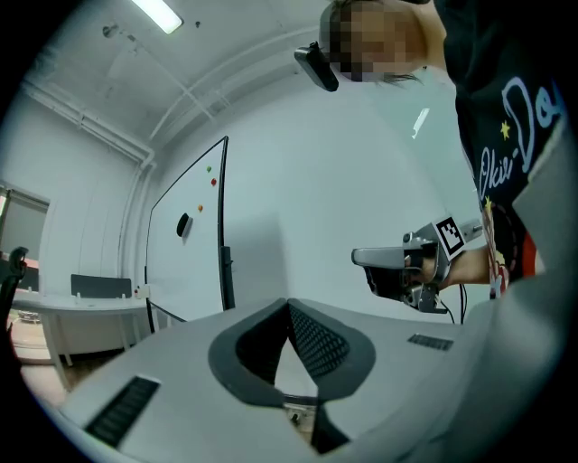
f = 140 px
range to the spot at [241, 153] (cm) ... 119.1
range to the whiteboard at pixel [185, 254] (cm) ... 55.3
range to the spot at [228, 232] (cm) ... 103.8
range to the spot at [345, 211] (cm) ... 78.9
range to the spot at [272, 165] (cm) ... 103.0
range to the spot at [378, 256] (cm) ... 18.4
